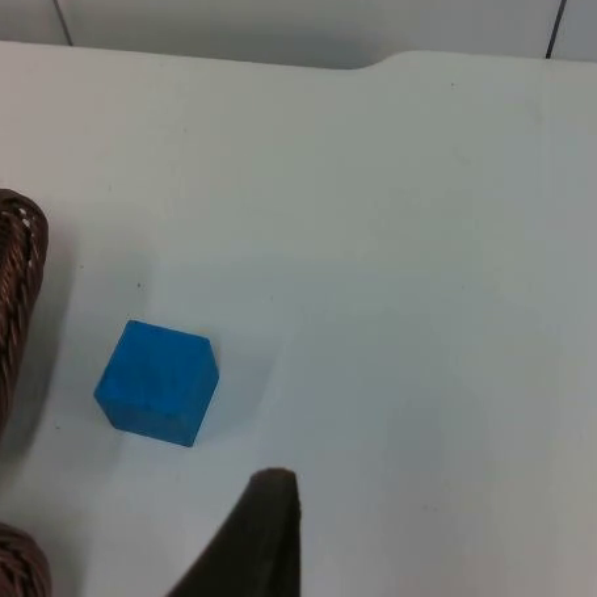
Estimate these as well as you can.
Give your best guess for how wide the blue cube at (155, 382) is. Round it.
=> ~0.07 m.
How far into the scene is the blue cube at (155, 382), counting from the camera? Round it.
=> ~0.44 m.
